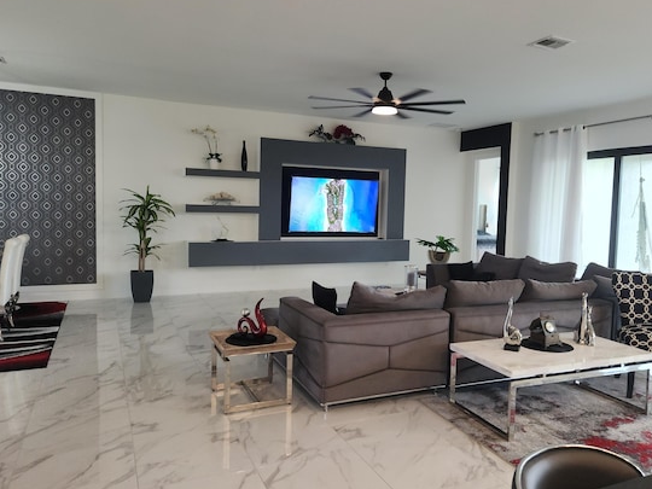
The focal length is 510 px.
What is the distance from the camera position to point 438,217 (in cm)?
930

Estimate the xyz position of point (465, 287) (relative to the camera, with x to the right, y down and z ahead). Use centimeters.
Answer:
(103, 32, 377)

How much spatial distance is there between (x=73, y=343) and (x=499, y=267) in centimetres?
467

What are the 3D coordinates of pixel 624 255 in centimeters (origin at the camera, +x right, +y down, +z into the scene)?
(401, 15, 674)

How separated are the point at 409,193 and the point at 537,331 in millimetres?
5802

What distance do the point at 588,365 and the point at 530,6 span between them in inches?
96.3

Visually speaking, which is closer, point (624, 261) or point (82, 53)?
point (82, 53)

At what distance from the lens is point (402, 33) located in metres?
4.13

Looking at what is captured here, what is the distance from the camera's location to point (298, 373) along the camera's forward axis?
379 centimetres

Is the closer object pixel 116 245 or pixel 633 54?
pixel 633 54

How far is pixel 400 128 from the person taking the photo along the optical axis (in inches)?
346

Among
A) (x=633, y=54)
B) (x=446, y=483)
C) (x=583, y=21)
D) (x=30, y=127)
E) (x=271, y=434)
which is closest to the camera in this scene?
(x=446, y=483)

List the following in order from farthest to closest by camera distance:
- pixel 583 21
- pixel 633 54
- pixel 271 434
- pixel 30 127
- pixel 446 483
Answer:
pixel 30 127, pixel 633 54, pixel 583 21, pixel 271 434, pixel 446 483

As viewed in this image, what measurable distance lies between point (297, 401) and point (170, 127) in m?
5.06

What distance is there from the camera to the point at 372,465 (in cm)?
275

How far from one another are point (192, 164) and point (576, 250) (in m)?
5.61

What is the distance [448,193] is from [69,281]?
6.28 meters

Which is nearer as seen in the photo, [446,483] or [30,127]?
[446,483]

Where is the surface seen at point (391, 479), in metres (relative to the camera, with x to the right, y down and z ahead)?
(0.33, 1.19, 2.60)

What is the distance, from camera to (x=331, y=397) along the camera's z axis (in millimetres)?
3398

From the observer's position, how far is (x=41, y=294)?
688cm

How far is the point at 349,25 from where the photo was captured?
4005 millimetres

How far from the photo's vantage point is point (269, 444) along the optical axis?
2978mm
